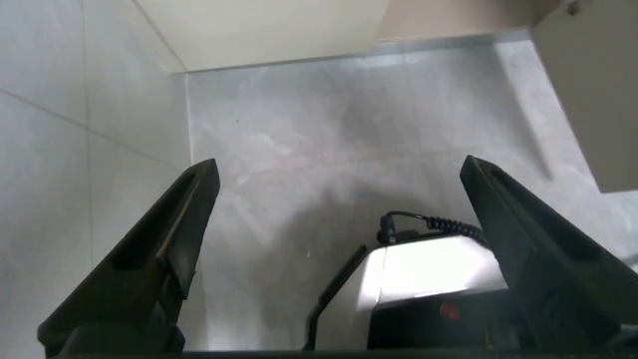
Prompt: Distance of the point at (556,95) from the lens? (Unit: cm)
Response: about 69.7cm

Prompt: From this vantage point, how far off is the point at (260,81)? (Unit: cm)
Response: about 79.1cm

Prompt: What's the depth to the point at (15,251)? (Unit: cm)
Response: about 26.9cm

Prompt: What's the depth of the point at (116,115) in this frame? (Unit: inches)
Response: about 17.8in

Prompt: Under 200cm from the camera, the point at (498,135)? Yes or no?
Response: yes

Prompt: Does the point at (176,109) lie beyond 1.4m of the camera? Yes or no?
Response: no

